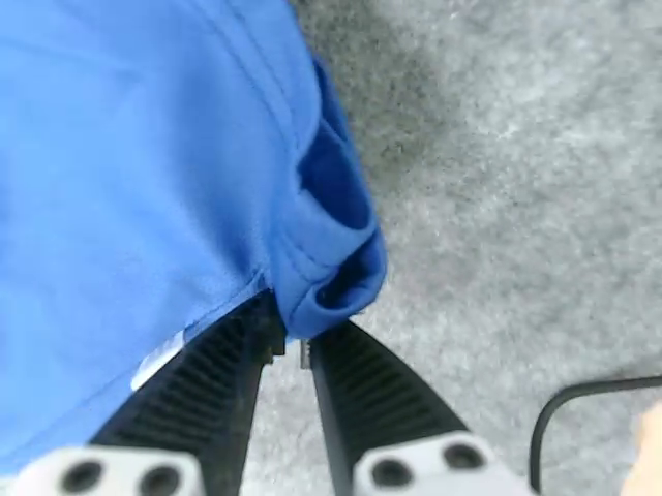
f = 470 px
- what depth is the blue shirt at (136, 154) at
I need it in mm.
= 137
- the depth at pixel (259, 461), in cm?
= 19.8
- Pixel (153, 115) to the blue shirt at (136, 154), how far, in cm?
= 1.4
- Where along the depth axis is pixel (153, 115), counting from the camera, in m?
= 0.131
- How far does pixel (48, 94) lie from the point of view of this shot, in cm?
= 13.2
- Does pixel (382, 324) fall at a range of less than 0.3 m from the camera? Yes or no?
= yes
